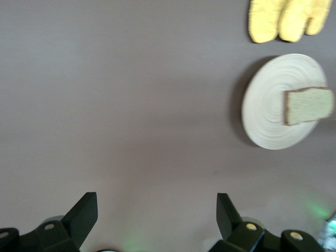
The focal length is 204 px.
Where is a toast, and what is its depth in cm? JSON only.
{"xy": [308, 104], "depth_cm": 64.3}
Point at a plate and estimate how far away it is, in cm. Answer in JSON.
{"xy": [267, 104], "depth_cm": 64.5}
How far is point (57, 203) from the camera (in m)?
0.589
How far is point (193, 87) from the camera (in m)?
0.586
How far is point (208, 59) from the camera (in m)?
0.572
